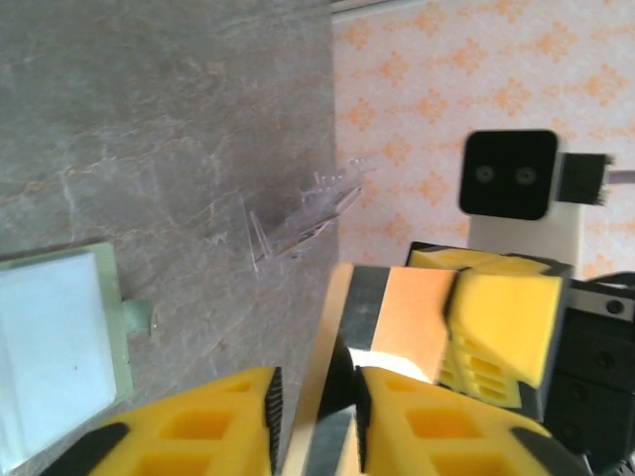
> The surface at (484, 296) and the surface at (258, 247): how much farther off is the second one? No need to be exact.
About 0.32 meters
> Distance from camera to the surface at (130, 153): does it exceed 0.36 meters?
Nope
> For this image, determine the depth of the surface at (96, 131). No need to be exact.
About 0.24 meters
> When you look at this picture and think about how far things are from the camera, which would you say is nearer, the surface at (498, 104) or the surface at (78, 421)?
The surface at (78, 421)
> In the actual world, the surface at (86, 31) is how far from the surface at (130, 153)? No need to be exact.
About 0.08 meters
> What depth does the camera see the surface at (86, 31) at? No need to be exact.
About 0.23 meters
